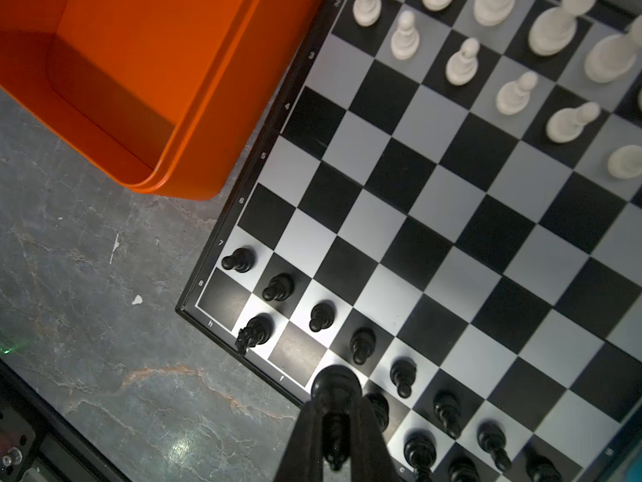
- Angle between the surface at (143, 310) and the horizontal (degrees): 0 degrees
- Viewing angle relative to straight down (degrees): 14 degrees
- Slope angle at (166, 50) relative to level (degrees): 0 degrees
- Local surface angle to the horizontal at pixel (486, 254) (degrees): 1 degree
